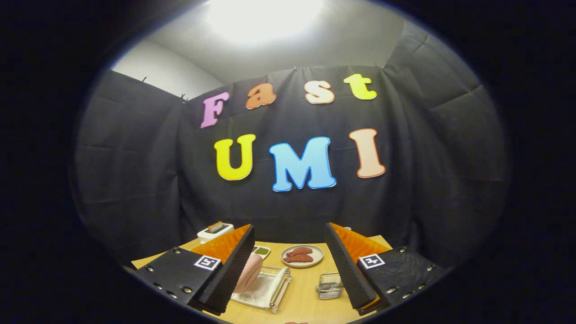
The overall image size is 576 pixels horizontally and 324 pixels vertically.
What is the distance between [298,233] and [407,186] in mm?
722

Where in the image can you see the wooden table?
(306,301)

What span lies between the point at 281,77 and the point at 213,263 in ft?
3.857

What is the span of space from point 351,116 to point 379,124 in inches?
6.99

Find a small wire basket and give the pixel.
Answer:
(329, 286)

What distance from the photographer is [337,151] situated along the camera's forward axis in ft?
2.534

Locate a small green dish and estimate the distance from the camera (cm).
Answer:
(261,251), 63.6 cm

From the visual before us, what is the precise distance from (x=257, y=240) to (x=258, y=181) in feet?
1.429

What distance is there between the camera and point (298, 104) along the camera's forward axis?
84.3 cm

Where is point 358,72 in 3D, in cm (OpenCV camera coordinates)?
(49.3, -80.6, 78.4)

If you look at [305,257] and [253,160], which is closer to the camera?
[305,257]

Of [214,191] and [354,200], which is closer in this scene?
[354,200]

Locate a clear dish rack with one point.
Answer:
(265, 290)

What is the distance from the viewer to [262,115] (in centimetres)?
88.3

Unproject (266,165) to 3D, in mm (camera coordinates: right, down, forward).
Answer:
(-147, -16, 842)

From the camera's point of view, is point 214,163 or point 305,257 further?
point 214,163

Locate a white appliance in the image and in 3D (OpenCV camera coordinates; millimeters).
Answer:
(215, 231), at (-382, 366, 598)

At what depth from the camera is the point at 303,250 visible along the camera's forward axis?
2.009 ft

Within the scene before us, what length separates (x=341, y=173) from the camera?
759 mm

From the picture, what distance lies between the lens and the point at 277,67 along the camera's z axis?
1734 mm

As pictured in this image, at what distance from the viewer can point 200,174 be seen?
0.921 metres

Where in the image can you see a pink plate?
(249, 272)

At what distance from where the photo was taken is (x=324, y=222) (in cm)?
75.2
